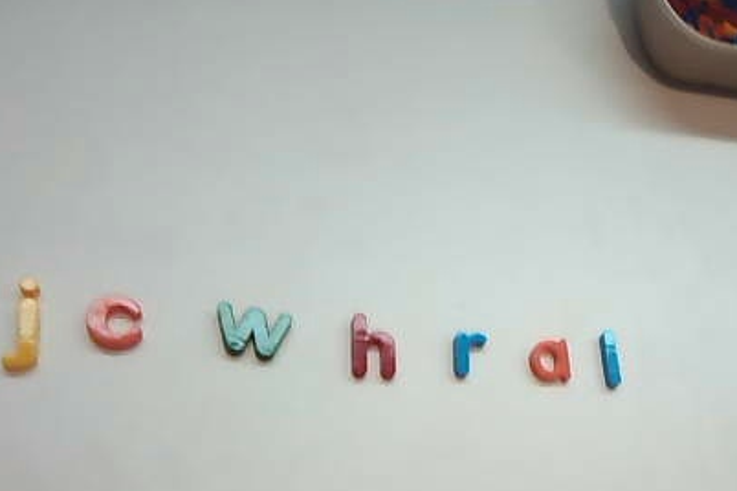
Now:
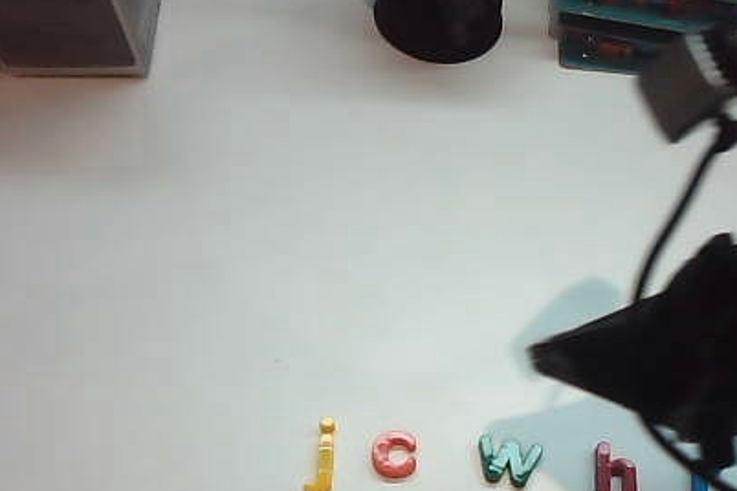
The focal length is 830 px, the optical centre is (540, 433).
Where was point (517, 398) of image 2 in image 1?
[259, 264]
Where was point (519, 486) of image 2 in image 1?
[265, 359]
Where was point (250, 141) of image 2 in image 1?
out of view
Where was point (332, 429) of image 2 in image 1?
[36, 293]
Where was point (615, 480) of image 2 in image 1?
[372, 354]
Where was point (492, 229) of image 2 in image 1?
[230, 67]
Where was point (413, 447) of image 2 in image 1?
[138, 316]
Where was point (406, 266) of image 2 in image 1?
[124, 103]
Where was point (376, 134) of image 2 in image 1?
out of view
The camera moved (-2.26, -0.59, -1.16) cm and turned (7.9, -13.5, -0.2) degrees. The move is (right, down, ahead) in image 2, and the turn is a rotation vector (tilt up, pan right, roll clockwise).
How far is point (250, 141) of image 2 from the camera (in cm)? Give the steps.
Match in image 1: out of view, so can't triangulate
Depth by eye ≈ 49.3 cm
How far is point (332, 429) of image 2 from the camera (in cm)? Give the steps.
Match in image 1: (36, 293)
Lens distortion: small
Without the rotation = (36, 293) rotated by (-7.9, 13.5, 0.2) degrees = (279, 416)
Shift in x = 279 - 332 = -53 px
Pixels from centre = 279 - 540 = -261 px
Depth = (focal length · move right - pixels from centre · move ahead) / shift = (830 · (-2.26) - (-261) · (-1.16)) / (-53) = (-1875.8 - 302.76) / (-53) = -2178.56 / (-53) = 41.1 cm
